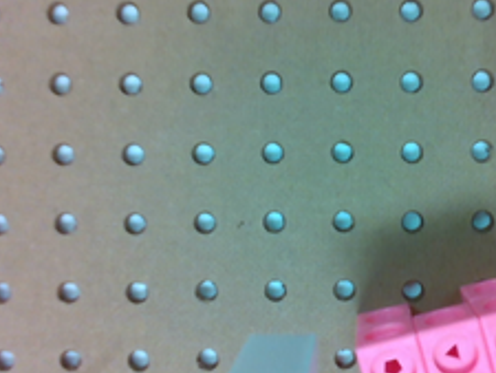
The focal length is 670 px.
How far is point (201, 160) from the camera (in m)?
0.25
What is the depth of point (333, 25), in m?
0.24
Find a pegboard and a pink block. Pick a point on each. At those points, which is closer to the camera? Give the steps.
Pegboard: at (133, 131), depth ≈ 24.5 cm
Pink block: at (389, 352), depth ≈ 20.8 cm
Depths: 20.8 < 24.5
Closer to the camera: pink block
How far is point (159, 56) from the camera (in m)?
0.24
